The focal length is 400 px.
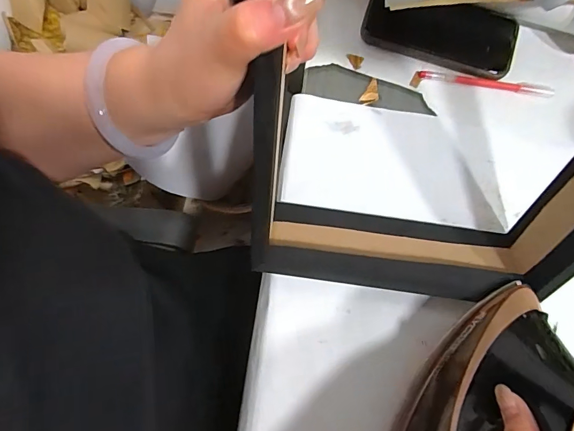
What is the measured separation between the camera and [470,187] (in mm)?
409

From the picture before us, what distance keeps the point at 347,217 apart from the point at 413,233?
0.207 feet

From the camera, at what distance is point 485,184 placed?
0.410 m

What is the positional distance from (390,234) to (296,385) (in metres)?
0.163

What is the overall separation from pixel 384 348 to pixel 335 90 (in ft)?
0.878

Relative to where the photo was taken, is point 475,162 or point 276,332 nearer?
point 276,332

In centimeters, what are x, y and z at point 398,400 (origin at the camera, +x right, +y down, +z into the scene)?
(10.0, 16.5, 35.7)

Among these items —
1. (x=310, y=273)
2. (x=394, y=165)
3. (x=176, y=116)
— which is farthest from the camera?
(x=394, y=165)

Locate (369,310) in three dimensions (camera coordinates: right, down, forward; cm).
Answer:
(7.9, 9.0, 37.9)

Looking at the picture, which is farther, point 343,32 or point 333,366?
point 343,32

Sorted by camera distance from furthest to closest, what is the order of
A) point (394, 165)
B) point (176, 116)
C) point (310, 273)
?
point (394, 165), point (310, 273), point (176, 116)

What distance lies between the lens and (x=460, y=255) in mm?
366

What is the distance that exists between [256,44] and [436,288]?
0.264 m

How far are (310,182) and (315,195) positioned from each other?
1.5cm

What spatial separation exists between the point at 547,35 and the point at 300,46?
14.63 inches

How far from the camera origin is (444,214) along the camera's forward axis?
399 millimetres

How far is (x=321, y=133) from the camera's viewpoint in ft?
1.375

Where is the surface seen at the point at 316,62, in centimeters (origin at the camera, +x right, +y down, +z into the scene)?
(3.2, -16.5, 43.2)

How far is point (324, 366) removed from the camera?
0.368m

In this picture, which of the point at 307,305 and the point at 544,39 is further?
the point at 544,39

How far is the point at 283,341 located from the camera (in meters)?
0.373

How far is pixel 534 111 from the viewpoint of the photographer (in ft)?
1.402

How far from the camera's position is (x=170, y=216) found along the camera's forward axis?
577 mm
